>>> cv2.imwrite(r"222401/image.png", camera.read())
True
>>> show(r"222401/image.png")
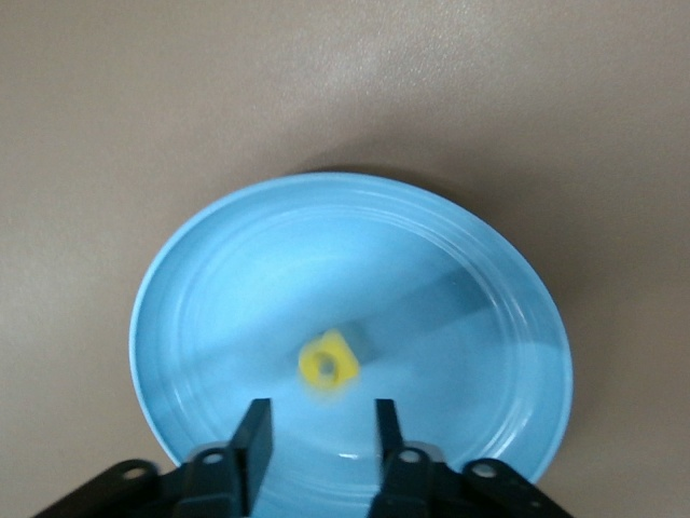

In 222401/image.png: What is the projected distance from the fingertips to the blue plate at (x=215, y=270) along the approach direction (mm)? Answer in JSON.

{"value_mm": 30}

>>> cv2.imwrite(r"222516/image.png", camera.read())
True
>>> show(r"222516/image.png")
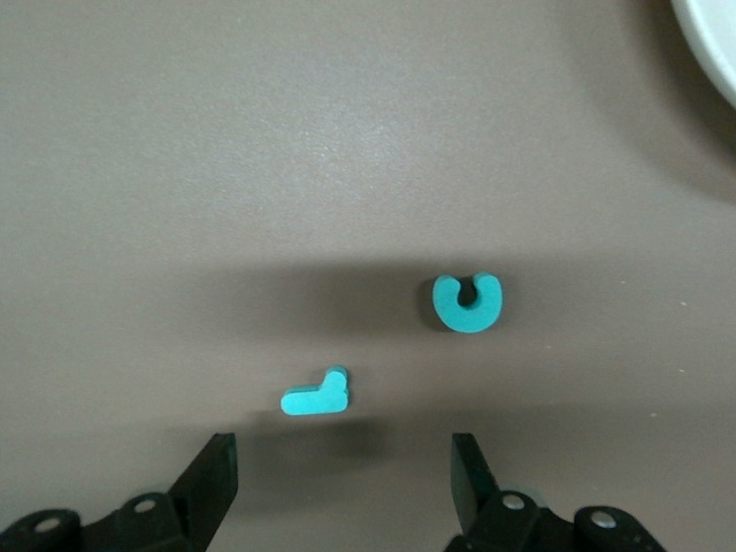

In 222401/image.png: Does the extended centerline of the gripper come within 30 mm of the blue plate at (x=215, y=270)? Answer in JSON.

{"value": false}

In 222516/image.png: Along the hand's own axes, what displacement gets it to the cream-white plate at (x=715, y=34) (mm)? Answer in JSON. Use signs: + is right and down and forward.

{"right_mm": 123, "down_mm": -144, "forward_mm": -6}

